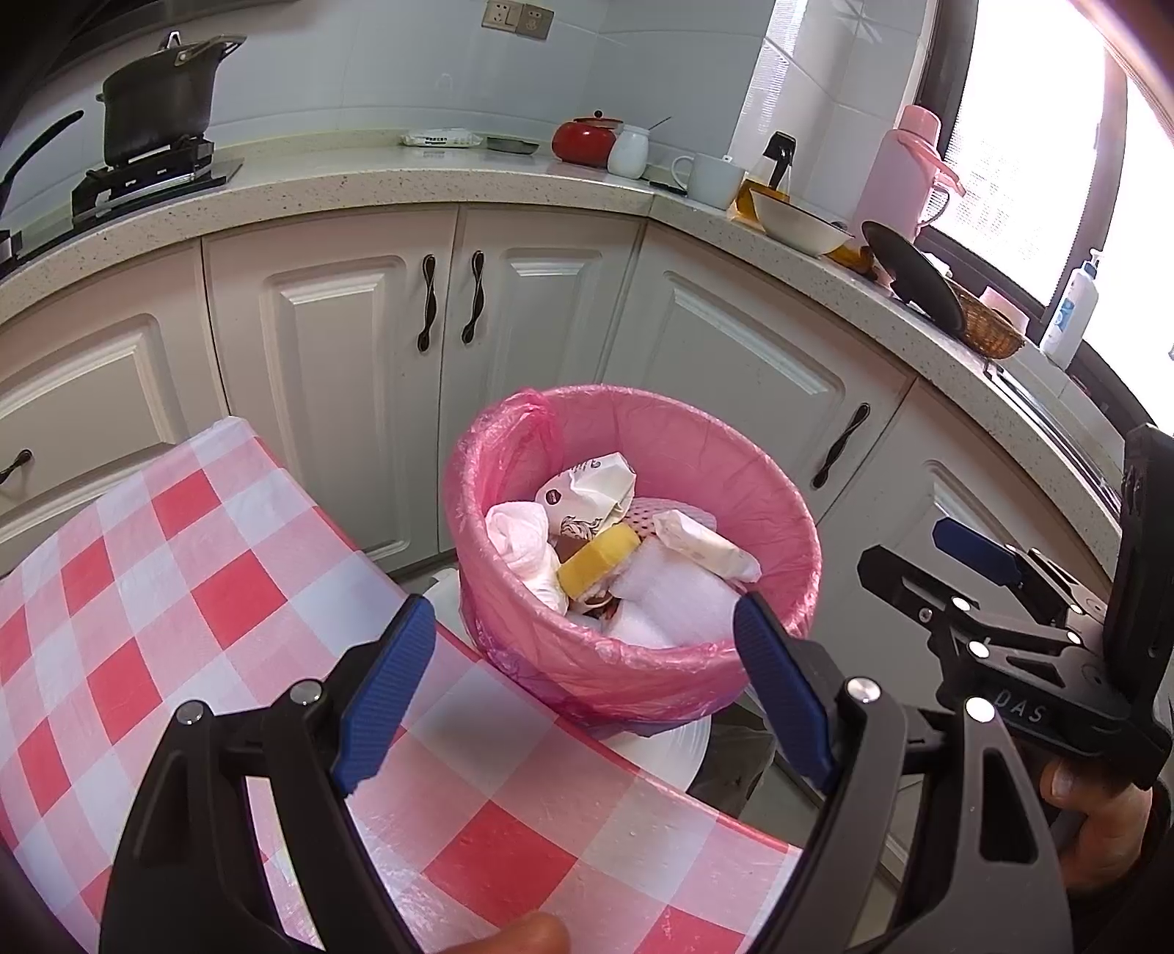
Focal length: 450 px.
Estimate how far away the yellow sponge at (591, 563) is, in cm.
32.1
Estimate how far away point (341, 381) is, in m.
0.50
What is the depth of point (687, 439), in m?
0.37
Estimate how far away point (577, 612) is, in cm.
32.7
